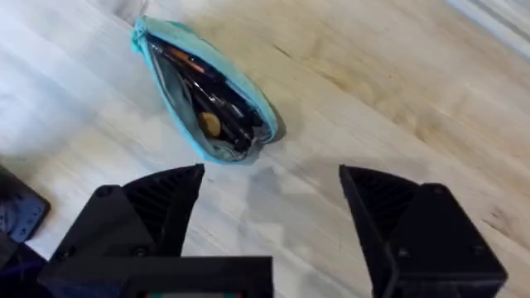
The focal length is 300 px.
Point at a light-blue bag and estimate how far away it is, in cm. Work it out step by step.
Position in the image: (216, 149)
Edge pixels: (143, 16), (254, 153)
Size in the image = √((254 − 143)² + (153 − 16)²) = 176 px
Real size ≈ 22.2 cm
Depth = focal length × real size / size in the image = 300 × 22.2 / 176 = 37.8 cm
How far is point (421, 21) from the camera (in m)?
0.418
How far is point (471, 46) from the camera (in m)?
0.410
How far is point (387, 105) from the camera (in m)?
0.418
